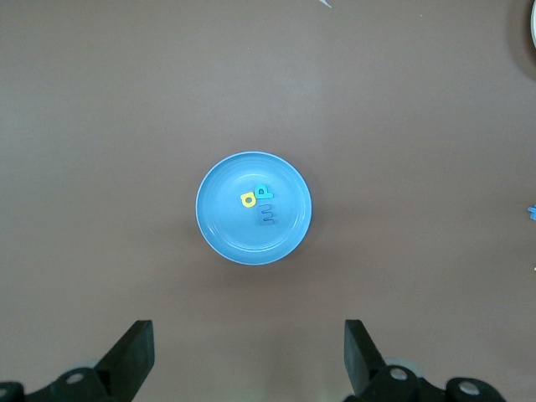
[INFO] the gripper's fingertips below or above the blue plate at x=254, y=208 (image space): below
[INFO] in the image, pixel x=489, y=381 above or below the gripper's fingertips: below
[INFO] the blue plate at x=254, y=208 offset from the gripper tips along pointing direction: 16.1 in
